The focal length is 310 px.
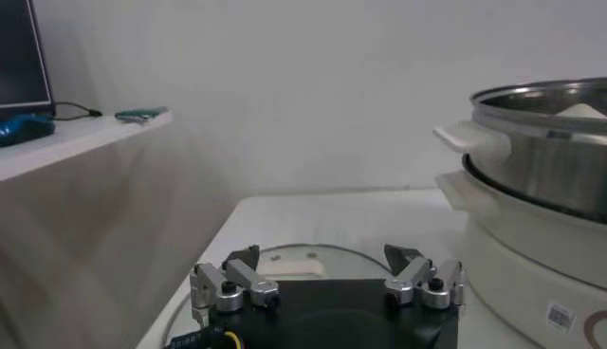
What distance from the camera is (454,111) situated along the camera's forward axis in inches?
23.44

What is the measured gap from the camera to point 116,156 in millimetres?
721

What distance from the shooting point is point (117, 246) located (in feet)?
2.642

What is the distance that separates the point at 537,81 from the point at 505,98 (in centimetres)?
24.9

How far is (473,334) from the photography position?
12.34 inches

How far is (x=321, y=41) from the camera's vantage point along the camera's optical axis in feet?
1.915

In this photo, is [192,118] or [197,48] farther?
[192,118]

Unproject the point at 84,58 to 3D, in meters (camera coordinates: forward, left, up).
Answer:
(0.652, 0.469, 0.252)

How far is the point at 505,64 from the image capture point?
1.827 feet

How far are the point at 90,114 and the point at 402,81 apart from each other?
0.608m

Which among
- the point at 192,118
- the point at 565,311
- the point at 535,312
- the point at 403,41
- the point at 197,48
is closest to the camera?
the point at 565,311

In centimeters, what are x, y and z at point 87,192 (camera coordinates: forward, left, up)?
(76.2, 54.0, -3.8)

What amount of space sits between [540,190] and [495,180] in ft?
0.153

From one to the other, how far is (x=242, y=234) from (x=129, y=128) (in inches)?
9.52

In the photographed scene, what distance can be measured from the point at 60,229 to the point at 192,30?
0.630m

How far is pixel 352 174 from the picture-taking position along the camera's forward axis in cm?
66.5

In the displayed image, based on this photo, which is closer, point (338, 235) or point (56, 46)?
point (338, 235)

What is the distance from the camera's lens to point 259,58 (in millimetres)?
608

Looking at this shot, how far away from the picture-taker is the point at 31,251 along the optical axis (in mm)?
847

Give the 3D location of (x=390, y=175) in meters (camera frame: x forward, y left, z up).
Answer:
(0.656, -0.176, 0.003)

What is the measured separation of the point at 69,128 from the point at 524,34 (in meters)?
0.756

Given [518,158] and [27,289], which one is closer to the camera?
[518,158]

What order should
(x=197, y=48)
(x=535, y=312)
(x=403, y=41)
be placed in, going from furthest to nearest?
1. (x=197, y=48)
2. (x=403, y=41)
3. (x=535, y=312)
